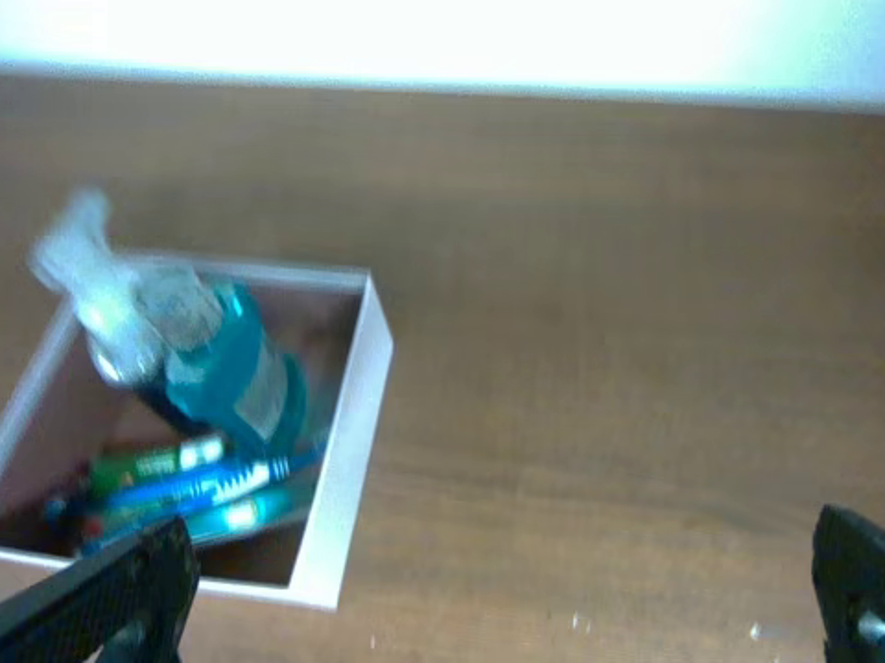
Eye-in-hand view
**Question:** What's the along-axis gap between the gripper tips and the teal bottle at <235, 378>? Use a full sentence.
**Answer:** Along where the gripper points, the separation between its tips and the teal bottle at <235, 378> is 21.9cm.

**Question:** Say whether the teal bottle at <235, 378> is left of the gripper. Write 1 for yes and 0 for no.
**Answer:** 1

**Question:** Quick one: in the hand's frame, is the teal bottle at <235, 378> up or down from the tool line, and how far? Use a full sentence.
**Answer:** The TCP, moving up or down in gripper coordinates to center on the teal bottle at <235, 378>, needs to go 9.2cm down.

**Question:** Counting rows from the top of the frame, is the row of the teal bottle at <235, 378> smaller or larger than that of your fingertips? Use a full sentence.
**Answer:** The row number is smaller for the teal bottle at <235, 378>.

